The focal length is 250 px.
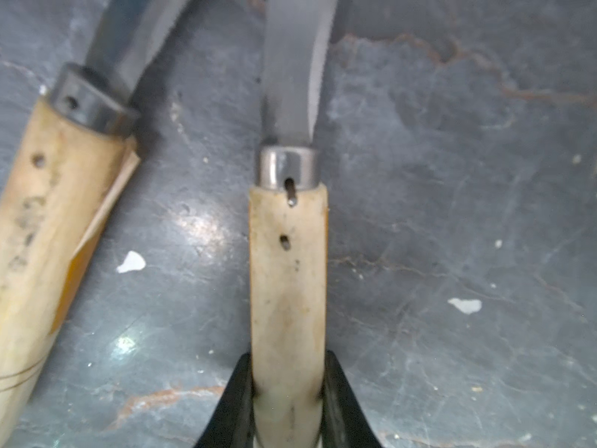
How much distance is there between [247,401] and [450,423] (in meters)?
0.092

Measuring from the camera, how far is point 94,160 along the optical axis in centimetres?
5.6

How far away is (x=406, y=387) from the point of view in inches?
3.99

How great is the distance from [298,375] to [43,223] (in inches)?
2.92

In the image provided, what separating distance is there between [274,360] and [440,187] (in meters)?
0.068

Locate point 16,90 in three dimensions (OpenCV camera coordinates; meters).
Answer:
(-0.080, -0.035, 0.067)

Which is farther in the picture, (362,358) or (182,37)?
(362,358)

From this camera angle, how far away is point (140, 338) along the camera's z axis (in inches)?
3.66

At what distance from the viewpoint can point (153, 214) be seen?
0.079 metres

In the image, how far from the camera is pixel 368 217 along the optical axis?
0.080m

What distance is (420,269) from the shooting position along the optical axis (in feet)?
0.282

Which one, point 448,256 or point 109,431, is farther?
point 109,431

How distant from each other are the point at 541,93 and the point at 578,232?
43 millimetres

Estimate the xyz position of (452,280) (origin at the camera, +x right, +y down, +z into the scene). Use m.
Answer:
(0.052, 0.018, 0.087)

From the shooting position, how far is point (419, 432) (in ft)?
0.357

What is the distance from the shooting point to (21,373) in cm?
7.1

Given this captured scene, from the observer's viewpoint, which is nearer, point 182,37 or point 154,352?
point 182,37
